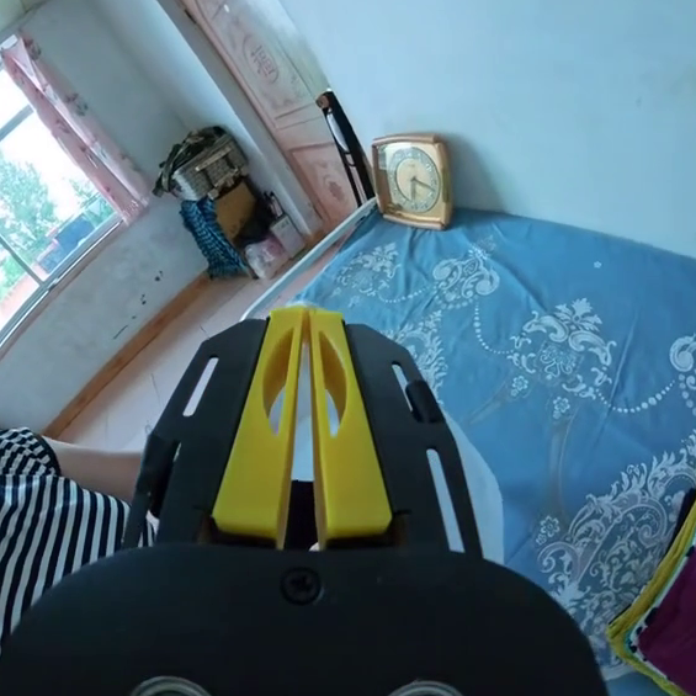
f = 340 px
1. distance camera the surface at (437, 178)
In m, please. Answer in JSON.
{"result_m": 1.16}
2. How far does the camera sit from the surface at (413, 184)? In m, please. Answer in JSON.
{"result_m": 1.28}
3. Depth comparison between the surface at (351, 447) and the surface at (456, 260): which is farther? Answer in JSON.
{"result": "surface at (456, 260)"}
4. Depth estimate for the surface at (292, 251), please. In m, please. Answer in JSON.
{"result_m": 2.72}
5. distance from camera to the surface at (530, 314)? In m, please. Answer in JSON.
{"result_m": 0.88}
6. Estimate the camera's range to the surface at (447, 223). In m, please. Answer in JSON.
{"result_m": 1.26}
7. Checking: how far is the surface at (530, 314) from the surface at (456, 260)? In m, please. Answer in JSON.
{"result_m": 0.36}
